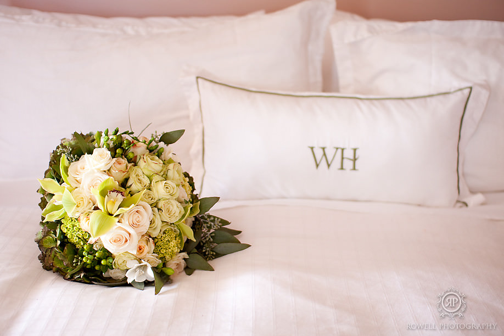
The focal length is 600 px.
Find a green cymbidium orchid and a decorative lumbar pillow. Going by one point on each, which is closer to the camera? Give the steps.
Green cymbidium orchid: pixel (110, 206), depth: about 93.2 cm
Decorative lumbar pillow: pixel (332, 144), depth: about 119.6 cm
Depths: 93.2 < 119.6
Closer: green cymbidium orchid
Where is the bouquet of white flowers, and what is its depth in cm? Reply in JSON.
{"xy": [126, 212], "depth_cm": 93.6}
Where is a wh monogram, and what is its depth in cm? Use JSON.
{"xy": [334, 156], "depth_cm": 119.6}
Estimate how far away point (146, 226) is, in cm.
94.6
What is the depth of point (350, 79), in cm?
137.0
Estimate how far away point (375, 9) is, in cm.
162.9
